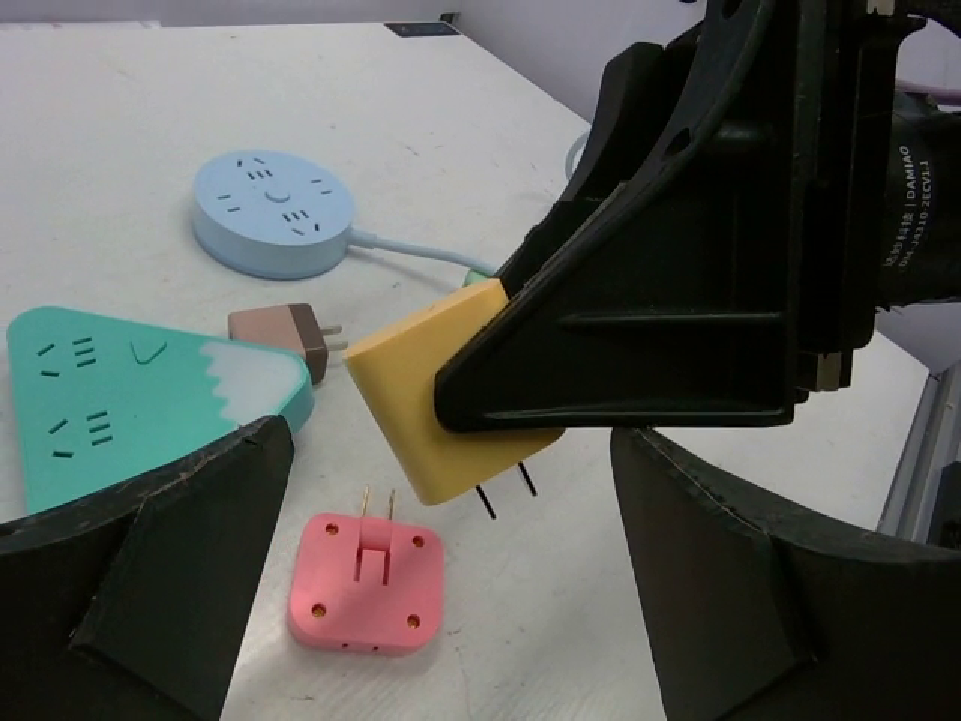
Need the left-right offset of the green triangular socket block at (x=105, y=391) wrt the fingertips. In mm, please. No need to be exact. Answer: left: 149 mm
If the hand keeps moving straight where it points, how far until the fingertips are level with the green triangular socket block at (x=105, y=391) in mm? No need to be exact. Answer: 66 mm
